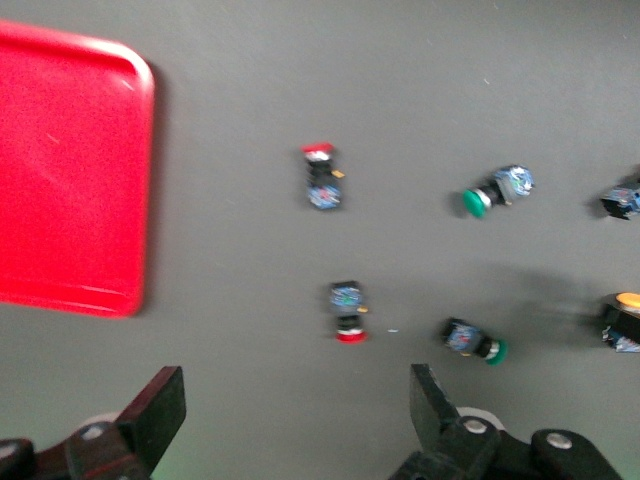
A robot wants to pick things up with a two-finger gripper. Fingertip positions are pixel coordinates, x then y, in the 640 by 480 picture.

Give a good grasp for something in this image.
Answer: [[328, 312], [371, 306]]

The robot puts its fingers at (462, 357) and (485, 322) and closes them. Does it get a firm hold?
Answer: Yes

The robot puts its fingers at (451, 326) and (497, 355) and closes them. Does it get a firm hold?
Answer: No

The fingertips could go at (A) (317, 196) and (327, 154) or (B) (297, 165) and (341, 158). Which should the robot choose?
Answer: B

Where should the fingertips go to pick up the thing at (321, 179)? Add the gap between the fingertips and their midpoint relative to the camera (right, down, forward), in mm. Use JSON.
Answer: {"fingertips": [[301, 179], [343, 172]], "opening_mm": 53, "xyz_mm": [-1, -85, 484]}

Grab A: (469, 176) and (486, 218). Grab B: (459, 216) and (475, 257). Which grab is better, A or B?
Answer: A

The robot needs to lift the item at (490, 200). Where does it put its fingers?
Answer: [[481, 168], [503, 209]]

